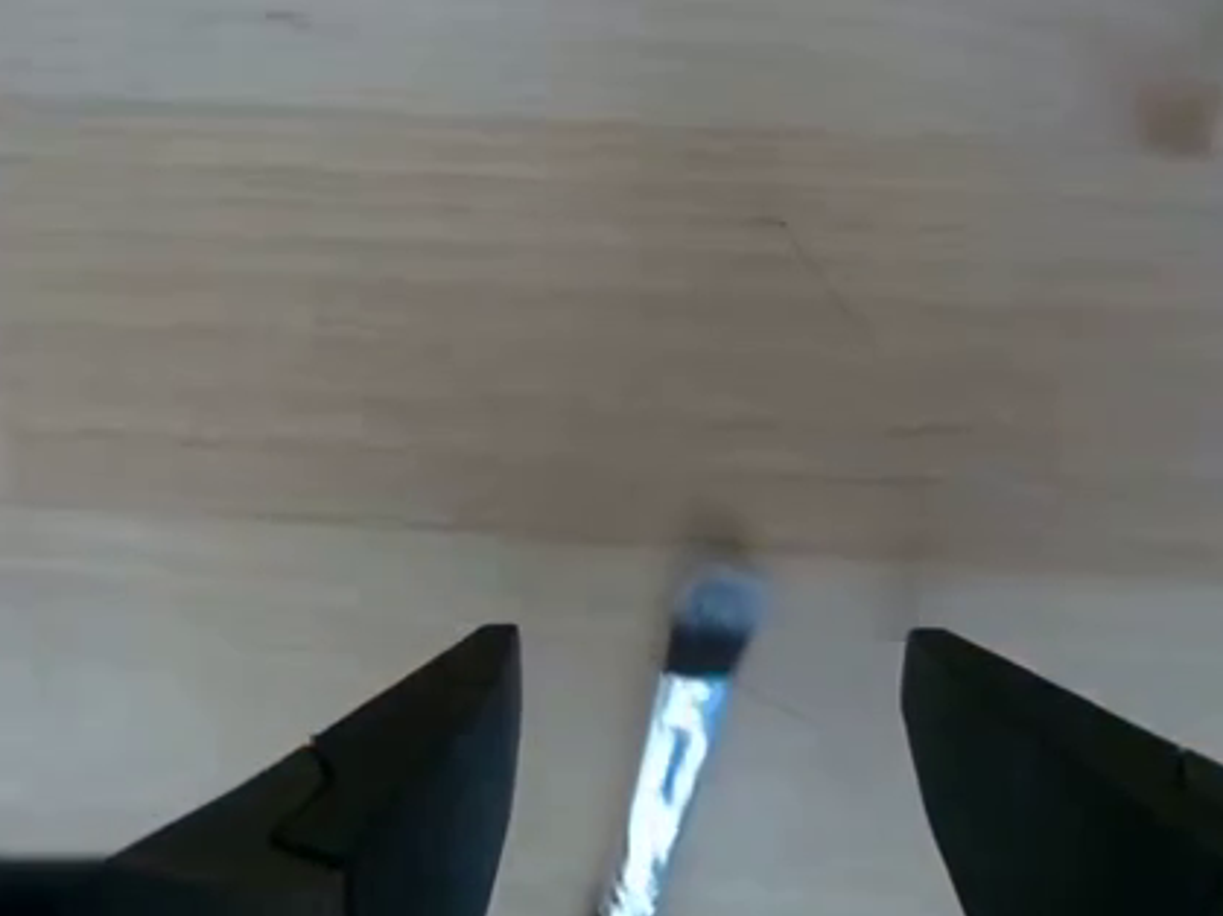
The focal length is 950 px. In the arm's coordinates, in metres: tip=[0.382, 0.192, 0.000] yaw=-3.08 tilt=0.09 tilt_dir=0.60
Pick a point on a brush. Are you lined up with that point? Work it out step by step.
Brush: at (655, 806)
Going straight down, the gripper lands at: (726, 631)
Gap right in the image ≈ -0.009 m
Gap up in the image ≈ -0.026 m
Image right, in the arm's axes = (cos(yaw), sin(yaw)) = (cos(-3.08), sin(-3.08)) = (-0.998, -0.062)
Image up, in the arm's axes = (-sin(yaw), cos(yaw)) = (0.062, -0.998)
Move = gap right × image right + gap up × image up = -0.009 × (-0.998, -0.062) + (-0.026) × (0.062, -0.998) = (0.007, 0.027) m
Target = tip + move = (0.382, 0.192) + (0.007, 0.027) = (0.389, 0.219) m
Length of the move = √(0.007² + 0.027²) = 0.028 m
Lined up (within 0.02 m)? 0.028 ≥ 0.02, so no
